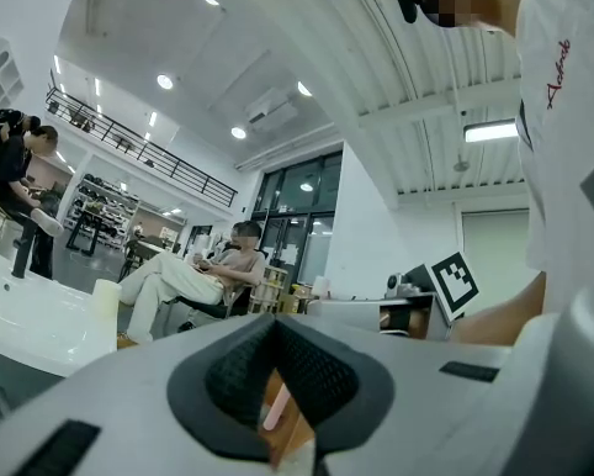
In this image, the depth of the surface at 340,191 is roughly 404cm.
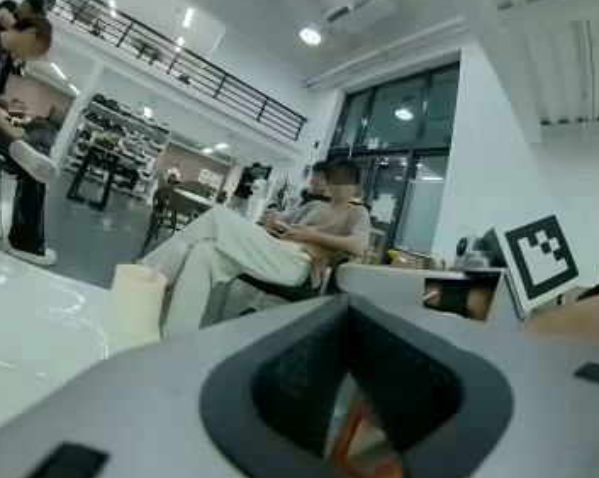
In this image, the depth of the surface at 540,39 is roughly 103cm.
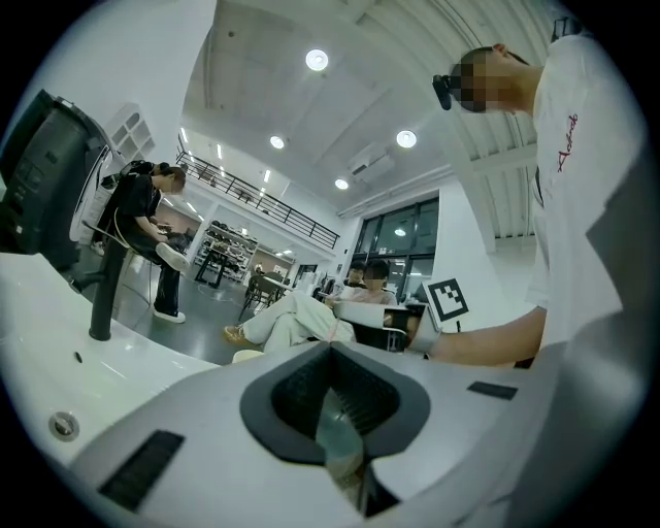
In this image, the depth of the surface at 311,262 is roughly 745cm.
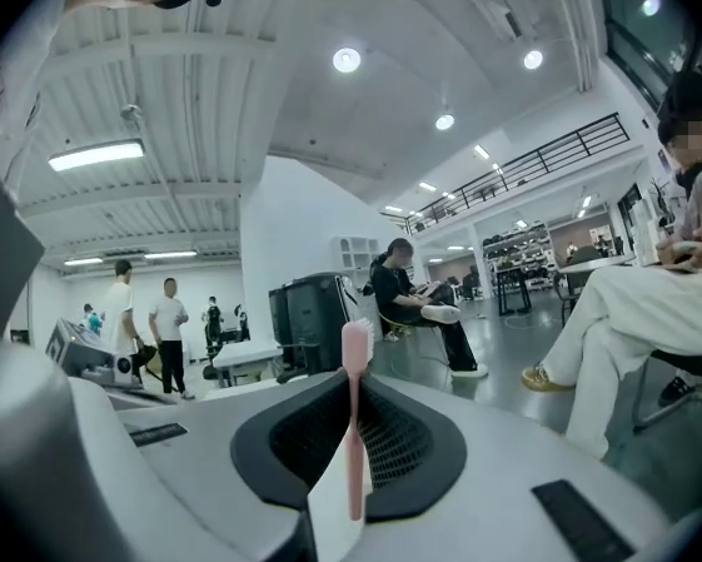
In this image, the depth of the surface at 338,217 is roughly 349cm.
